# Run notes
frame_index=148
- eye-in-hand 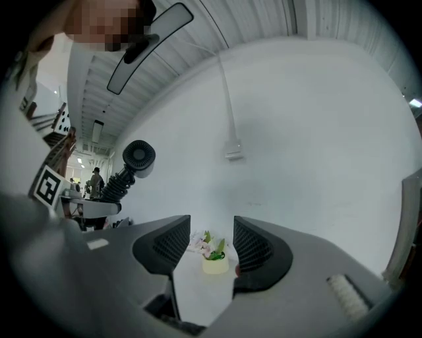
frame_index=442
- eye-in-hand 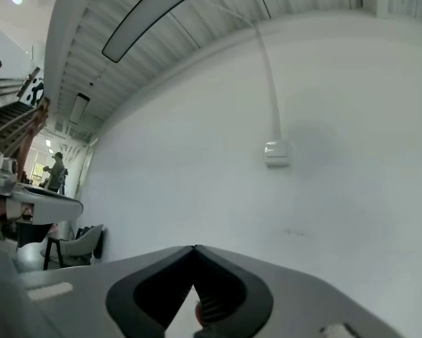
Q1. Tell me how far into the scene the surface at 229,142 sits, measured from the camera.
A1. Judging by eye, the surface at 229,142 is 60.6 centimeters from the camera.

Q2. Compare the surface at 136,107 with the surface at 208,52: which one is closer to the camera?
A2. For the surface at 136,107 versus the surface at 208,52, closer to the camera is the surface at 208,52.

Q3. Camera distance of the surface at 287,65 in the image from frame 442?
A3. The image puts the surface at 287,65 in the image from frame 442 at a depth of 55.5 centimeters.

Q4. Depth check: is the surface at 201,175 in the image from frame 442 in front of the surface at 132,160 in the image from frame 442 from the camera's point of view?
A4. yep

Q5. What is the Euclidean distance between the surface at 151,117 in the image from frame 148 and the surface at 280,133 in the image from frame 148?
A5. The surface at 280,133 in the image from frame 148 lies at a distance from the surface at 151,117 in the image from frame 148 of about 133.9 centimeters.

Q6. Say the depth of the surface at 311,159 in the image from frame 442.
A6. The scene depth at the surface at 311,159 in the image from frame 442 is 42.0 centimeters.

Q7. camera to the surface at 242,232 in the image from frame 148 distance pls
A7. In camera coordinates, the surface at 242,232 in the image from frame 148 has a depth of 8.5 centimeters.

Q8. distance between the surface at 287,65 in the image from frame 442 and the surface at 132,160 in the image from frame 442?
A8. Taking depth into account, the surface at 287,65 in the image from frame 442 and the surface at 132,160 in the image from frame 442 are 124.3 centimeters apart.

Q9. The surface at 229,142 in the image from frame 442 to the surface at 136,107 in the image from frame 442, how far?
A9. Measured in 3D, the distance from the surface at 229,142 in the image from frame 442 to the surface at 136,107 in the image from frame 442 is 137.3 centimeters.

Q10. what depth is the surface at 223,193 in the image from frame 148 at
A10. The z-distance from the camera to the surface at 223,193 in the image from frame 148 is 48.9 centimeters.

